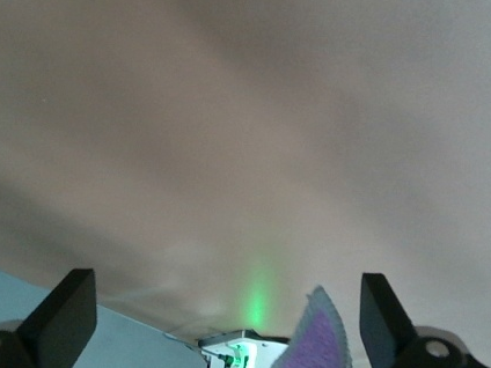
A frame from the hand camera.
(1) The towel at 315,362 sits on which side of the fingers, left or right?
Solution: right
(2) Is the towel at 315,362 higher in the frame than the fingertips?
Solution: no
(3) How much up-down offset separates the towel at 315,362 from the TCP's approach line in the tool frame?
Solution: 0.028 metres down
